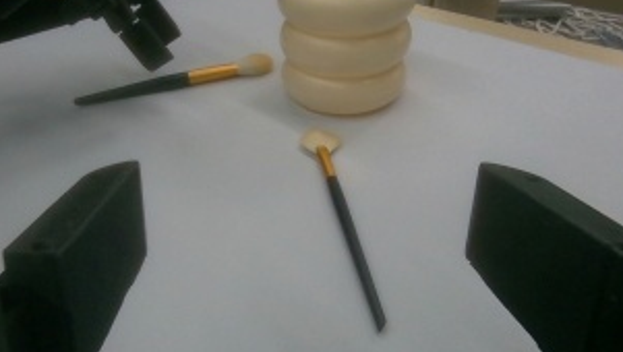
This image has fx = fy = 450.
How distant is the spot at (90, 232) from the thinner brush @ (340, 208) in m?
The direct distance between the thinner brush @ (340, 208) and the spot at (90, 232) works out to 0.208 meters.
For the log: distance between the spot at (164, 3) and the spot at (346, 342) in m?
As the crow flies, the spot at (164, 3) to the spot at (346, 342) is 0.531 meters.
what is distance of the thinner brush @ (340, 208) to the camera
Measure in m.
Looking through the camera, the thinner brush @ (340, 208) is about 0.269 meters away.
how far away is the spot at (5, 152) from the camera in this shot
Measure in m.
The estimated depth of the spot at (5, 152) from the camera is 0.323 meters.
